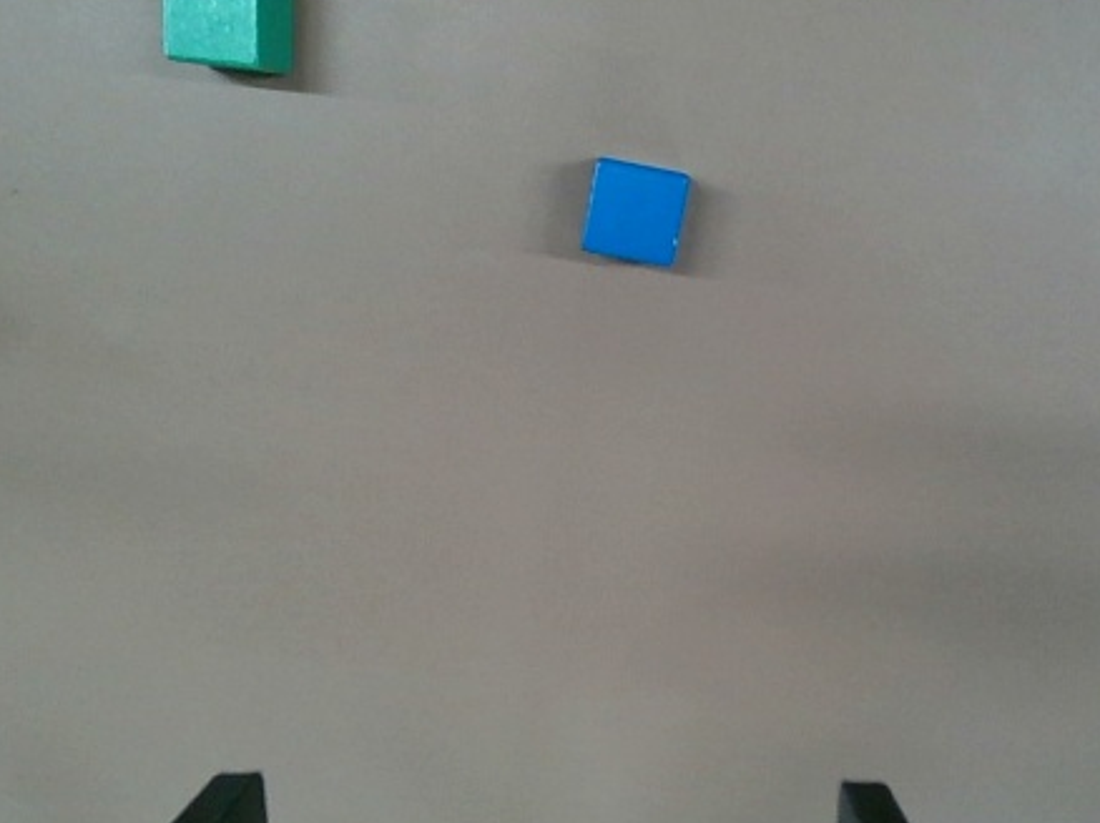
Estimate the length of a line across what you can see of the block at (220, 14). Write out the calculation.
Physical size: about 6.2 cm
Edge pixels: (164, 9), (291, 21)
Size in pixels = sqrt((291 - 164)^2 + (21 - 9)^2) = 128 px
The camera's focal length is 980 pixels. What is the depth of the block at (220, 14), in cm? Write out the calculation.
Distance from the camera = focal length * physical size / size in pixels = 980 * 6.2 / 128 = 47.5 cm
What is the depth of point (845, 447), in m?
0.60
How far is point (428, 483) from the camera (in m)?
0.61
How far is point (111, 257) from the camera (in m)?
0.58
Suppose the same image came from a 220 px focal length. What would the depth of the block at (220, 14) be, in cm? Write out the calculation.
Distance from the camera = focal length * physical size / size in pixels = 220 * 6.2 / 128 = 10.7 cm
